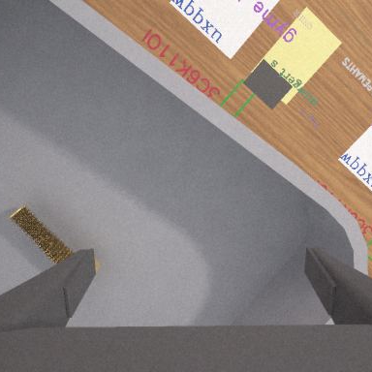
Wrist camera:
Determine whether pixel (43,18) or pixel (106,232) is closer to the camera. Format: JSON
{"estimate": "pixel (43,18)"}
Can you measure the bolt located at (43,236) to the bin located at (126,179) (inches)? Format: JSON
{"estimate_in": 2.7}
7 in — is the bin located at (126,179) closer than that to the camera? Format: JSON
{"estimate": false}
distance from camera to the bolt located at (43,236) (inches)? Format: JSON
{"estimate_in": 10.0}
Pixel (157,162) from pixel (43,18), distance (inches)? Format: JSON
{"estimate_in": 4.6}
